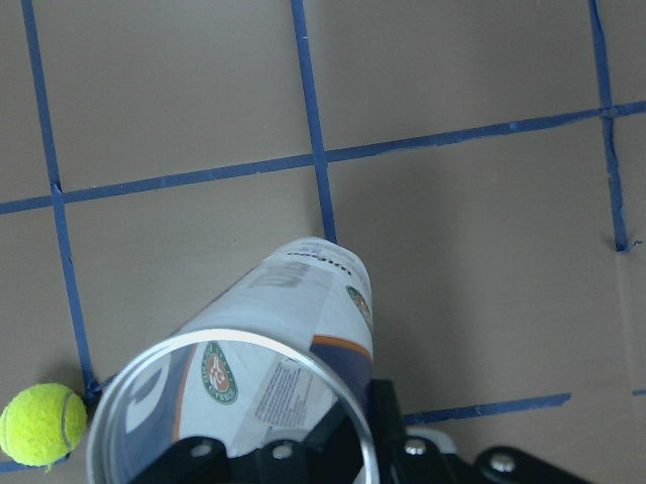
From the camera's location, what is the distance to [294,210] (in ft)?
1.343

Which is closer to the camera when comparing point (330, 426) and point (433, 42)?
point (330, 426)

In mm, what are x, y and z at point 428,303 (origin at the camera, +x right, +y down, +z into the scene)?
(88, 54, 408)

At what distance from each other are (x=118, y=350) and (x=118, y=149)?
18.1 cm

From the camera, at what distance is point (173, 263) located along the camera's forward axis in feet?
1.371

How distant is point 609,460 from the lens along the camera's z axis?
0.406 metres

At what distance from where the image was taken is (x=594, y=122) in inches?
15.46

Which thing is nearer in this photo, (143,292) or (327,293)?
(327,293)

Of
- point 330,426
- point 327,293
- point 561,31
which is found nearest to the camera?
point 330,426

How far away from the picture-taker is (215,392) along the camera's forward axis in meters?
0.200

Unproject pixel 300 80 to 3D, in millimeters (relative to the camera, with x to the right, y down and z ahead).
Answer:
(-23, -139, 404)

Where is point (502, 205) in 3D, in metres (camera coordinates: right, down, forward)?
(0.150, -0.031, 0.400)

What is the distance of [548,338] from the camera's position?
404mm

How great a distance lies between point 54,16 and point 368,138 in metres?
0.300

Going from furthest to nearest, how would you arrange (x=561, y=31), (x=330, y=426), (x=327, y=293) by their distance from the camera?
(x=561, y=31)
(x=327, y=293)
(x=330, y=426)

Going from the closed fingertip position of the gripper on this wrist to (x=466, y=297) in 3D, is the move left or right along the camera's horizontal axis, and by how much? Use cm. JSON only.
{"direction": "right", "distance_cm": 10.9}

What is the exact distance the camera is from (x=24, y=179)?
0.421m

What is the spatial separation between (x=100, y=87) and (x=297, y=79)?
0.175m

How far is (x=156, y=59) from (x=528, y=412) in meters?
0.449

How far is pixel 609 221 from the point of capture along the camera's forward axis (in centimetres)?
39.6

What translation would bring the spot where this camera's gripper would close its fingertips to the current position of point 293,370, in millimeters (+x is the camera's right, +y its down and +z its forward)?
(-27, -2, 43)

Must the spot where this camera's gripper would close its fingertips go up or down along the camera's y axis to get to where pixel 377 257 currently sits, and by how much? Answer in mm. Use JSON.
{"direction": "up", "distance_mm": 44}

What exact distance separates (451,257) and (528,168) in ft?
0.325

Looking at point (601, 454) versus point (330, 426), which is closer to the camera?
point (330, 426)

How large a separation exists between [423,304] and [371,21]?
247 mm

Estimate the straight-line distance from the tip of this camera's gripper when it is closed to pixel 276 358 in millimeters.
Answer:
58

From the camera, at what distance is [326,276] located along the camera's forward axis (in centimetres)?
20.9
